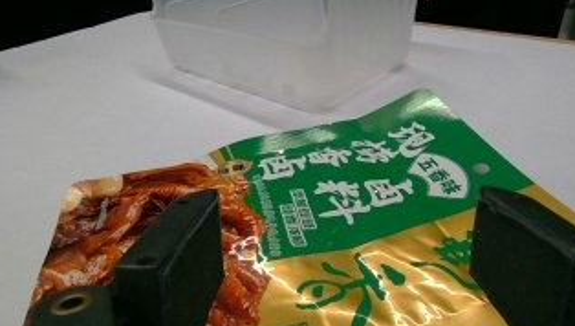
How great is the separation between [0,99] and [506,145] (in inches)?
17.44

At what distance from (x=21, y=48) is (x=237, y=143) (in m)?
0.453

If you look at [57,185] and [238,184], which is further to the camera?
[57,185]

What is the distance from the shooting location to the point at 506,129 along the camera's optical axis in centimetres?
24.9

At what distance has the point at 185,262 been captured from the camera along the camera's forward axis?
0.074 metres

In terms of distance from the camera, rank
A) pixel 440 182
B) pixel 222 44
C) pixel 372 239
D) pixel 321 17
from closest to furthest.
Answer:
pixel 372 239
pixel 440 182
pixel 222 44
pixel 321 17

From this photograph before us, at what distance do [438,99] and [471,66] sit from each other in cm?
12.0

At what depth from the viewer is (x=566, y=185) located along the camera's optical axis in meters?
0.199

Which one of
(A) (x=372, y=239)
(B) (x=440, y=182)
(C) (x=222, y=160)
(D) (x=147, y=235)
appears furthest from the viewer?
(C) (x=222, y=160)

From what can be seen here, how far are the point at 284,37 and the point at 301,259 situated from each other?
268 mm

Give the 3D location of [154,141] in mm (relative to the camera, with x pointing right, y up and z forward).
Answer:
(-95, 15, 293)

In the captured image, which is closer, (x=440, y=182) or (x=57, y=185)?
(x=440, y=182)

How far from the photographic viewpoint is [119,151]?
28.9cm

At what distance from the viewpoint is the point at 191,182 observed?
0.220 m

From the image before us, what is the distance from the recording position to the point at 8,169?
0.285 meters

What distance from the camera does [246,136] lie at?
0.283 meters

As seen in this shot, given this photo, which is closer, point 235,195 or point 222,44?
point 235,195

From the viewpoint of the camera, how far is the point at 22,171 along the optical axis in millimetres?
281

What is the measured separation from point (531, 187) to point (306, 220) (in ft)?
0.356

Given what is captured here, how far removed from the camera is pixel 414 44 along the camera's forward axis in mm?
396

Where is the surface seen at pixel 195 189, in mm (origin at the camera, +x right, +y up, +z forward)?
(-48, -14, 213)

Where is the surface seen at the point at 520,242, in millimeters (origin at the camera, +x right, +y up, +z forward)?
(46, -16, 75)

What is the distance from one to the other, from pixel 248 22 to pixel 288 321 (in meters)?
0.269
